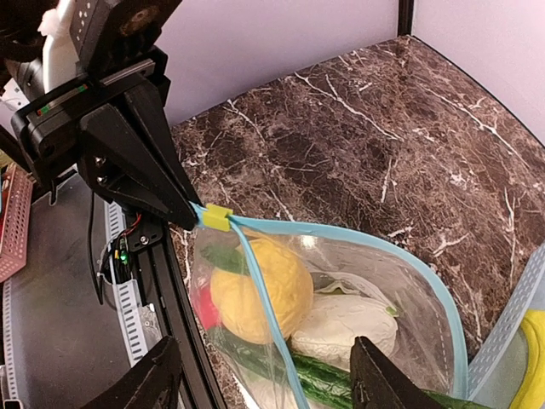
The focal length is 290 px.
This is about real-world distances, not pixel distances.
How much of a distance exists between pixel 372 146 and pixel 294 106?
0.176 meters

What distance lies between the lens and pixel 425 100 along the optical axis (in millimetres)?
492

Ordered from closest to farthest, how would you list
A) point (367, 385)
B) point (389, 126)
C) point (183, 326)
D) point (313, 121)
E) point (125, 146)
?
point (367, 385) < point (125, 146) < point (183, 326) < point (389, 126) < point (313, 121)

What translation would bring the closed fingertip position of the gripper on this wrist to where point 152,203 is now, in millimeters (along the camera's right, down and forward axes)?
(-63, -53, 63)

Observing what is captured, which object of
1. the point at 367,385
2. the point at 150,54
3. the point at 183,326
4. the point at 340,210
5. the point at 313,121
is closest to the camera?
the point at 367,385

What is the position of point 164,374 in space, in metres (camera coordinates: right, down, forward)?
(-0.031, 0.053, 0.077)

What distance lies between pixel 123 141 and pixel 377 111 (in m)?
0.488

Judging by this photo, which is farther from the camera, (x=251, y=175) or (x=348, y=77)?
(x=348, y=77)

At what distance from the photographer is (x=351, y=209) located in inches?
16.49

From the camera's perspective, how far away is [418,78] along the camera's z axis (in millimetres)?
525

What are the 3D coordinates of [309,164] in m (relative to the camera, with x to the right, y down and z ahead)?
(0.074, -0.068, 0.474)

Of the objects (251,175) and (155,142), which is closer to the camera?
(155,142)

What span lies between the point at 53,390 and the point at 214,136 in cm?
58.1

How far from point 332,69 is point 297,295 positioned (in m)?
0.553

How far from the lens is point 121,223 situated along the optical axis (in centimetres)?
49.5

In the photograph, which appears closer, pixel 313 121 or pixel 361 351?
pixel 361 351

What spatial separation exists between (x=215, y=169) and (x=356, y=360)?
457 millimetres

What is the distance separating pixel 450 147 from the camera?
0.431 m

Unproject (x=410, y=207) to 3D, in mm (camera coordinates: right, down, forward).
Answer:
(217, 3, 398)

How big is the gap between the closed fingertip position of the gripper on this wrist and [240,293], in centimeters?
8.6

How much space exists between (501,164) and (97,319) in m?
0.744

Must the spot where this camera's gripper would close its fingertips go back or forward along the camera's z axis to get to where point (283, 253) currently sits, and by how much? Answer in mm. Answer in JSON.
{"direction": "forward", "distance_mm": 92}

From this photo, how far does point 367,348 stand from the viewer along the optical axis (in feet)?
0.270

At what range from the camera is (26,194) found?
1.920 ft

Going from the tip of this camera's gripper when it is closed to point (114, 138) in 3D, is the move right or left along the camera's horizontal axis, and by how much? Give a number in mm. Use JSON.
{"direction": "left", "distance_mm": 73}

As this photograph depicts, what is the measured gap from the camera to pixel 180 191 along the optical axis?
0.147 meters

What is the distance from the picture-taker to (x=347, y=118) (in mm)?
507
